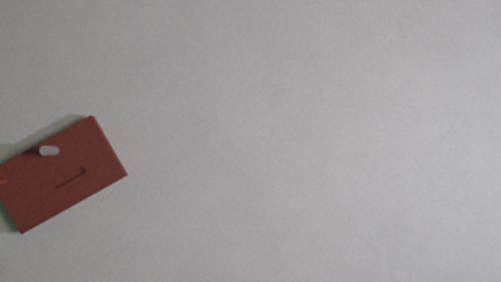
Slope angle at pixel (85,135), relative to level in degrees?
0 deg
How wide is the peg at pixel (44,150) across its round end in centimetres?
0.9 centimeters
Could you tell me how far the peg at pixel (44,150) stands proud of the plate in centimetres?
3.4 centimeters
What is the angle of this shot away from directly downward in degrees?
11 deg
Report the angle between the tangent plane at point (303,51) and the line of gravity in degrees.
90 deg
